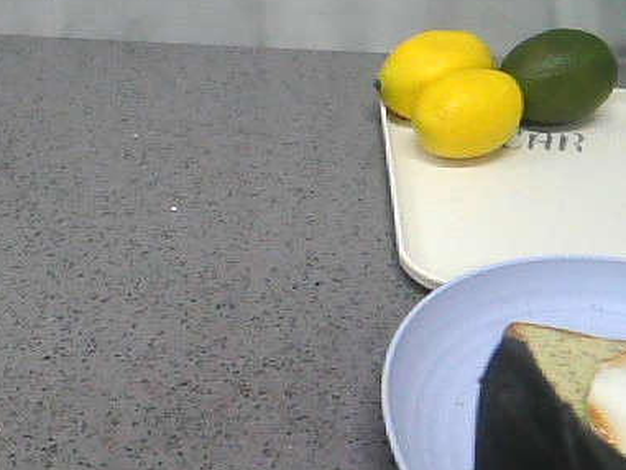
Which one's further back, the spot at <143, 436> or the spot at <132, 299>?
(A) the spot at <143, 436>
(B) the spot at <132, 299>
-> B
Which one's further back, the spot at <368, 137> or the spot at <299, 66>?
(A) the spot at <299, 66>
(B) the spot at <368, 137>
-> A
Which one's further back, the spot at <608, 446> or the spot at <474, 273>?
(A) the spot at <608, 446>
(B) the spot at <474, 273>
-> B
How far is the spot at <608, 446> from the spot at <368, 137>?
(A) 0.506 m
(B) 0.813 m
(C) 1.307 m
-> A
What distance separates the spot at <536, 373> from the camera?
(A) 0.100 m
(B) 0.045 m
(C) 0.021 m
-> A
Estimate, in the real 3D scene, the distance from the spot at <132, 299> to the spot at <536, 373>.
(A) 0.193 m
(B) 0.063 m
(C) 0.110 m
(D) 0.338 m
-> D
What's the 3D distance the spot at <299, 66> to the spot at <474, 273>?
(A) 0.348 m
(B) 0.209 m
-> A
